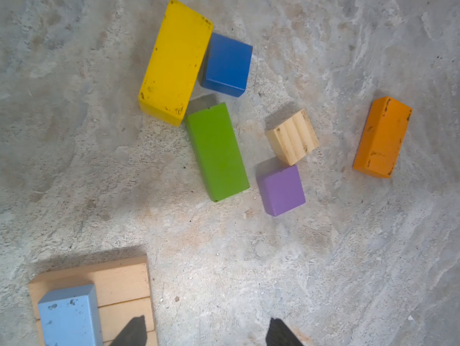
To grasp the purple cube at [281, 189], the gripper must open about three centimetres.
To grasp the small ridged tan cube at [291, 137], the gripper must open about three centimetres.
The camera sees the dark-blue cube at [227, 65] at a depth of fifteen centimetres.
Of the small ridged tan cube at [291, 137] and the yellow painted block, the more distant from the viewpoint is the small ridged tan cube.
In the real scene, the orange bar at [382, 137] and the green bar at [217, 151] are separated by fourteen centimetres, point to point.
From the purple cube at [281, 189] to the small ridged tan cube at [291, 137] it is four centimetres.
